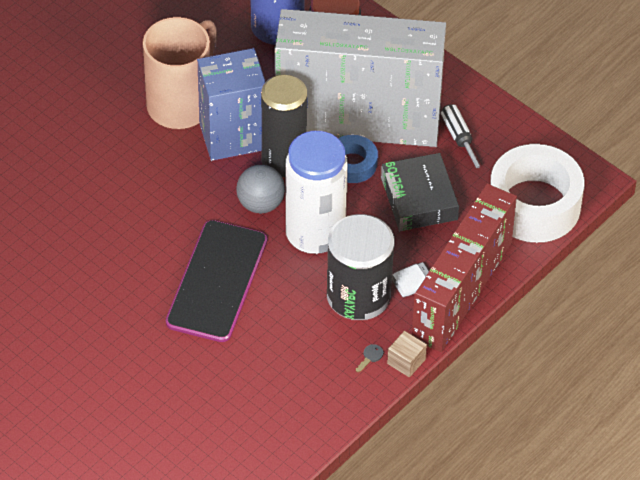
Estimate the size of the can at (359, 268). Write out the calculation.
True size ≈ 12.4 cm
Edges: (357, 319), (362, 215)
Size in the image = sqrt((362 - 357)^2 + (319 - 215)^2) = 104 px
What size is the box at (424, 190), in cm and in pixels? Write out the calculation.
True size ≈ 7.5 cm
Edges: (388, 198), (451, 185)
Size in the image = sqrt((451 - 388)^2 + (198 - 185)^2) = 64 px
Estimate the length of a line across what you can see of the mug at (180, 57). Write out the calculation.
True size ≈ 13.4 cm
Edges: (180, 18), (180, 128)
Size in the image = 128 - 18 = 110 px
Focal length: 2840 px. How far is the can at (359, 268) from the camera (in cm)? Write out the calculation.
Distance = focal length * true size / size in the image = 2840 * 12.4 / 104 = 338.6 cm
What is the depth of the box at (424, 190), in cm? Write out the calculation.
Distance = focal length * true size / size in the image = 2840 * 7.5 / 64 = 332.8 cm
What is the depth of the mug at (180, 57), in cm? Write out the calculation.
Distance = focal length * true size / size in the image = 2840 * 13.4 / 110 = 346.0 cm
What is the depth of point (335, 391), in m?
3.18
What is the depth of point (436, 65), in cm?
327.7
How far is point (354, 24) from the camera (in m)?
3.30
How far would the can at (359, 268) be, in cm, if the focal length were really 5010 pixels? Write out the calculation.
Distance = focal length * true size / size in the image = 5010 * 12.4 / 104 = 597.3 cm
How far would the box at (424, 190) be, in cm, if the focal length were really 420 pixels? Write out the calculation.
Distance = focal length * true size / size in the image = 420 * 7.5 / 64 = 49.2 cm
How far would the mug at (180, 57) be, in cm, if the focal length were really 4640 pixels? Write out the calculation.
Distance = focal length * true size / size in the image = 4640 * 13.4 / 110 = 565.2 cm
